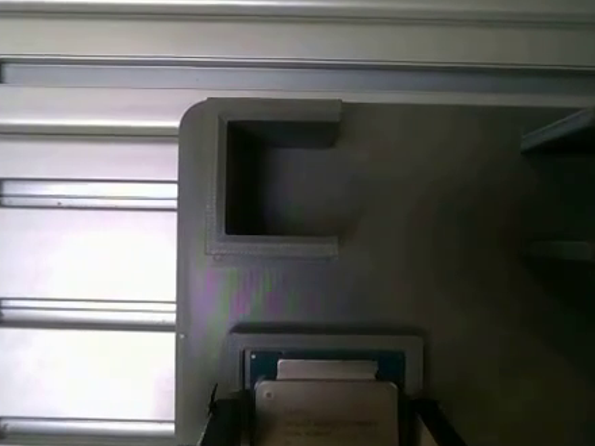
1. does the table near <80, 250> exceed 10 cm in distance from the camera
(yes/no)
yes
